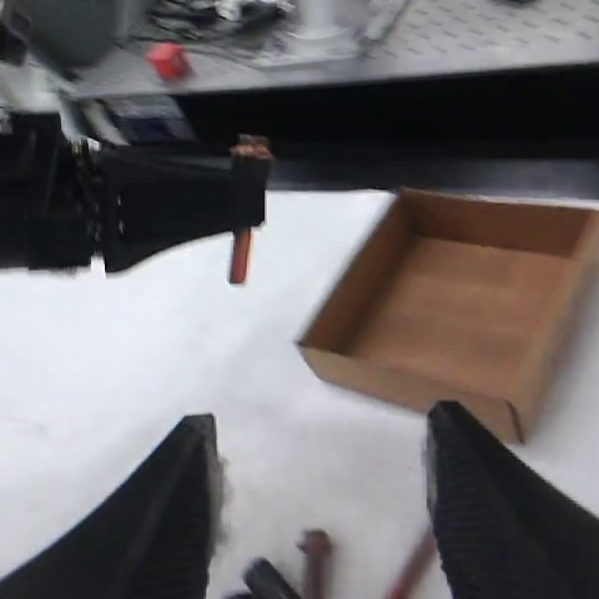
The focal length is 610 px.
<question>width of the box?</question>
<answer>~15.1 centimeters</answer>
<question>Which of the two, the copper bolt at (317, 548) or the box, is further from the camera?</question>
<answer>The box</answer>
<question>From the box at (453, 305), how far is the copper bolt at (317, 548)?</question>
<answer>~18.9 centimeters</answer>
